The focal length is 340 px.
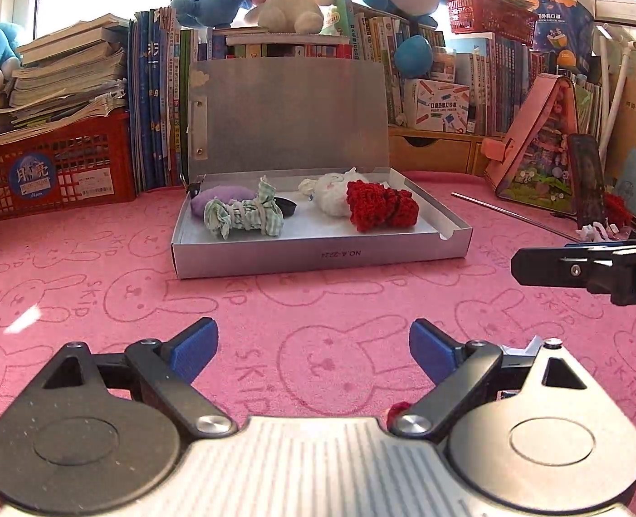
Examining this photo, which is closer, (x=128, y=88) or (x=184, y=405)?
(x=184, y=405)

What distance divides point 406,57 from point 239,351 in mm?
545

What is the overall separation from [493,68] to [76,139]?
77.2 centimetres

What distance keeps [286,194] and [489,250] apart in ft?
0.94

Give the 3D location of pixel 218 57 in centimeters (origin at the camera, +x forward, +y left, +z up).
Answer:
(44.6, 15.5, 31.2)

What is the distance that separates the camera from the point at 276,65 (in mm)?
462

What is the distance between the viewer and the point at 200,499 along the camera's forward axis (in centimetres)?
4.1

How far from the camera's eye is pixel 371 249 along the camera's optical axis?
0.31m

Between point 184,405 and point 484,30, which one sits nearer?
point 184,405

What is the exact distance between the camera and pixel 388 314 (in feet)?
0.85

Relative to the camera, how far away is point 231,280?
292 millimetres

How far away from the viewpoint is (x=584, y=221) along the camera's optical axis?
42.3 cm

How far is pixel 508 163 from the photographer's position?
1.651ft

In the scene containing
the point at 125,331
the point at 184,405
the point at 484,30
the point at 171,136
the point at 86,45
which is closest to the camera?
the point at 184,405

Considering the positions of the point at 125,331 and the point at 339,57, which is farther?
the point at 339,57

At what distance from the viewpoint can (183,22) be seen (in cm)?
44.1

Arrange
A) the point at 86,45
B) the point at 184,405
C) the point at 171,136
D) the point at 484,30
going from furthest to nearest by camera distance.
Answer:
the point at 484,30 > the point at 171,136 > the point at 86,45 > the point at 184,405

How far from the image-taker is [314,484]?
4.6 cm

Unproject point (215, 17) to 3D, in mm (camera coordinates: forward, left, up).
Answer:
(434, 167, 393)

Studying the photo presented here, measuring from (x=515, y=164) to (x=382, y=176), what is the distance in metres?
0.24

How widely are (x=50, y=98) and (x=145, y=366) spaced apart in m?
0.45

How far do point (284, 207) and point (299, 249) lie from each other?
0.429 feet

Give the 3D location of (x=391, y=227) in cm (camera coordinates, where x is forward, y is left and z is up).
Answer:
(39.3, -8.7, 3.6)
